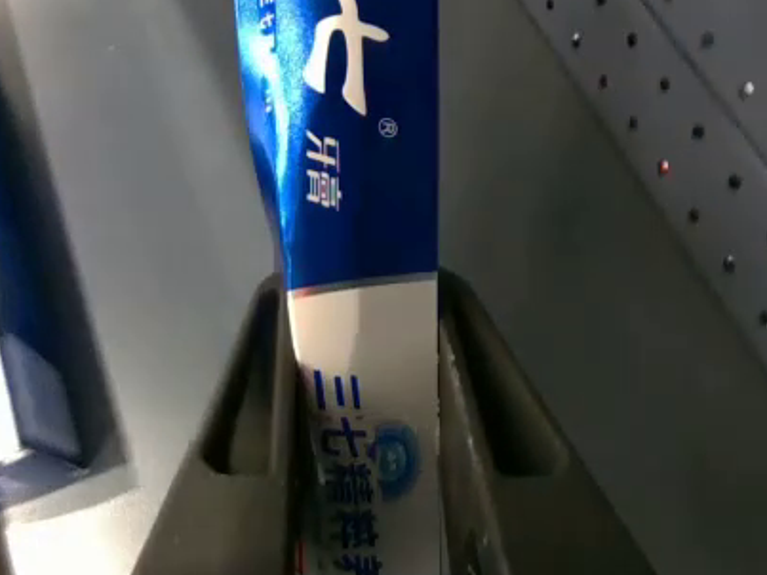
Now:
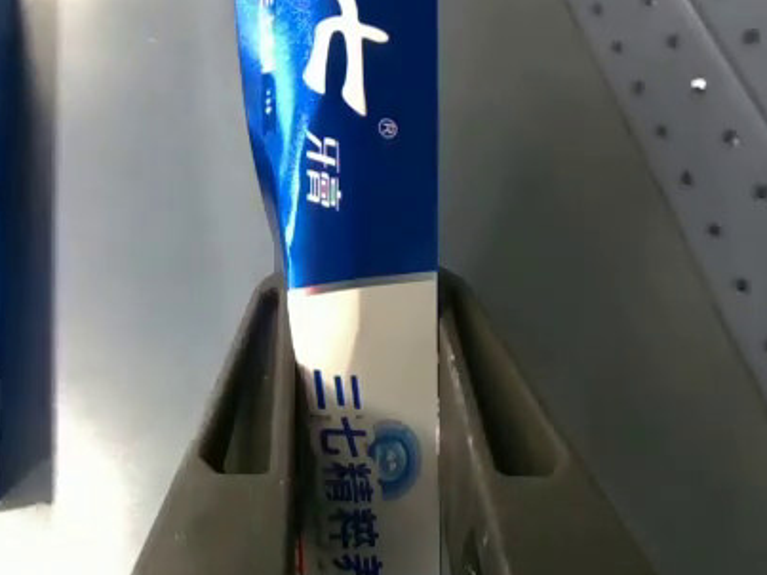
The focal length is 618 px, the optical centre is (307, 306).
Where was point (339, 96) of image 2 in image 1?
moved
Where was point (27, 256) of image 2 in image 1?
[53, 266]
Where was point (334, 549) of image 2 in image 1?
moved
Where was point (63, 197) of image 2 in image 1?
[69, 208]
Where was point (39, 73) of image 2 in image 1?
[16, 99]
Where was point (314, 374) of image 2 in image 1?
moved
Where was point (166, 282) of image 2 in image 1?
[176, 264]
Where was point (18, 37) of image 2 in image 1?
out of view
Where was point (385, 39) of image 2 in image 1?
moved
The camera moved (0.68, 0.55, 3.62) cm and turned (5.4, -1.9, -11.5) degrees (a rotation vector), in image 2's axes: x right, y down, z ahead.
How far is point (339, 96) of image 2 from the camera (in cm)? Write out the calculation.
Match in image 1: it moved, so can't triangulate
Depth by eye ~ 10.7 cm
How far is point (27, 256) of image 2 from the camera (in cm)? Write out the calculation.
Match in image 1: (53, 266)
Lens distortion: small
With the camera's turn undone = (53, 266) rotated by (-5.4, 1.9, 11.5) degrees = (85, 277)
Parallax in x = 85 - 27 = 58 px
Pixels from centre = 85 - 307 = -222 px
Depth = (focal length * move right - pixels from centre * move ahead) / parallax = (618 * 0.68 - (-222) * 3.62) / 58 = (420.24 - (-803.64)) / 58 = 1223.88 / 58 = 21.1 cm
